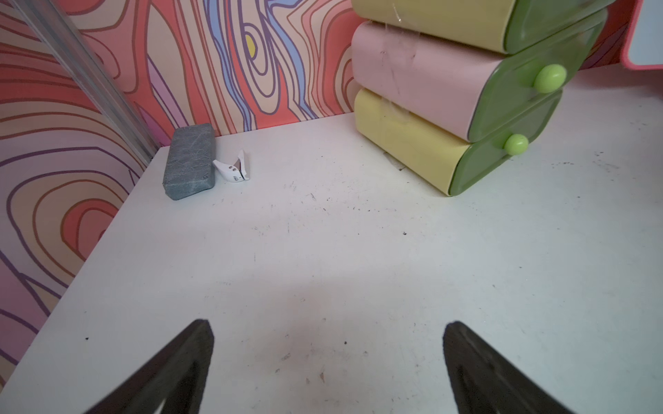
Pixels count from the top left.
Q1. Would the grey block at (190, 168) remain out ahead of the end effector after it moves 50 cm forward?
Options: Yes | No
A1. No

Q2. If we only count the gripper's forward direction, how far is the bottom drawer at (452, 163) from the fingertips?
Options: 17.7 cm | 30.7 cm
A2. 17.7 cm

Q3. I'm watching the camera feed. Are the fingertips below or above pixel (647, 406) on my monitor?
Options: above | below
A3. above

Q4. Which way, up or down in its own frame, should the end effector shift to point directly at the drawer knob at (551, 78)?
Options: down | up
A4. up

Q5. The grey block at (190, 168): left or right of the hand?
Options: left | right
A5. left

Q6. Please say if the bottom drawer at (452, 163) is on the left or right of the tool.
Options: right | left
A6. right

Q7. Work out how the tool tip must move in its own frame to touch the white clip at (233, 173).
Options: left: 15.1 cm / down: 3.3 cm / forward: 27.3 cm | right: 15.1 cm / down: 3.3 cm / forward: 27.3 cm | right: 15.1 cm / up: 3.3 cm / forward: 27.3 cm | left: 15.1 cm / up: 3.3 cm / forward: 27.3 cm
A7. left: 15.1 cm / down: 3.3 cm / forward: 27.3 cm

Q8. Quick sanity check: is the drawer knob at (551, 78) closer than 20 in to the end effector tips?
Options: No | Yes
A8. Yes

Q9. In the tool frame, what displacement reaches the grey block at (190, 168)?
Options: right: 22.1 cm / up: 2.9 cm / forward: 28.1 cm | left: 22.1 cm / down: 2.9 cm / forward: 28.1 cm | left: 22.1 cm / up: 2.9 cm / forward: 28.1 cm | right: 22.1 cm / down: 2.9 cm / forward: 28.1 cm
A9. left: 22.1 cm / down: 2.9 cm / forward: 28.1 cm

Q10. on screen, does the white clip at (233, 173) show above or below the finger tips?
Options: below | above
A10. above

